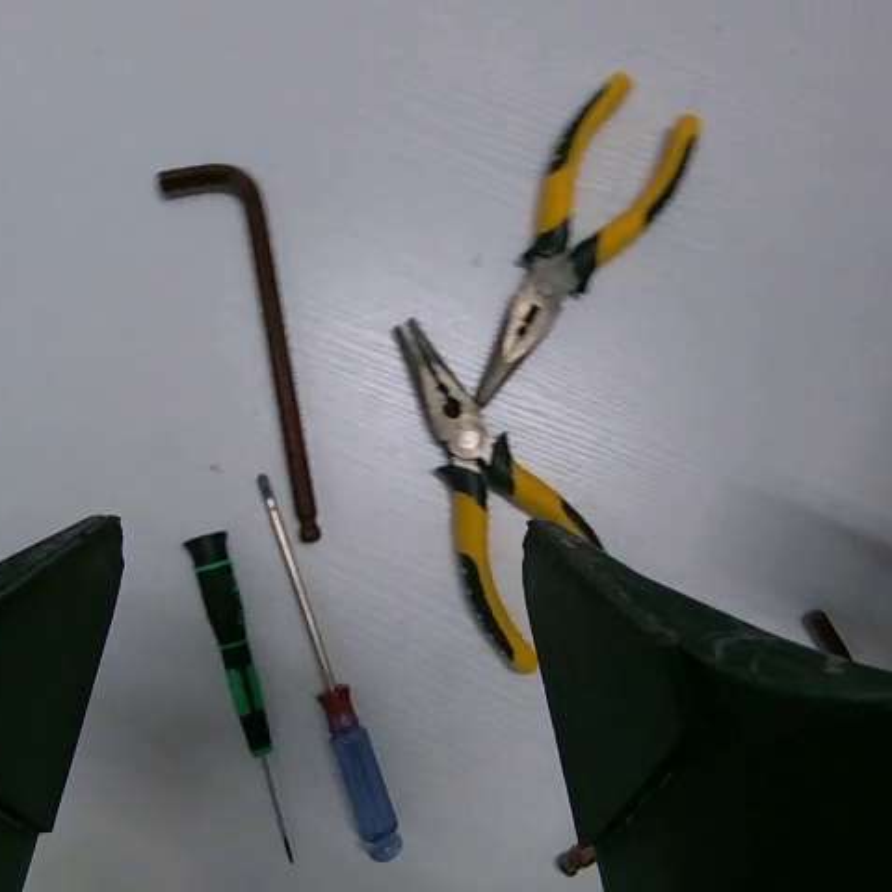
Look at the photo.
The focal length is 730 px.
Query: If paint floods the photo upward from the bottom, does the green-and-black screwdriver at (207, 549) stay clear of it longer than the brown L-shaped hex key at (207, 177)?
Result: no
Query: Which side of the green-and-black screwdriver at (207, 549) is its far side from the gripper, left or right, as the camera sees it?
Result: left
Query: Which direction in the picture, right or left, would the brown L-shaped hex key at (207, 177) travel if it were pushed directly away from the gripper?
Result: left
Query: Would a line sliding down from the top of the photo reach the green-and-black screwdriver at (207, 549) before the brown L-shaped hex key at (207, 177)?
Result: no
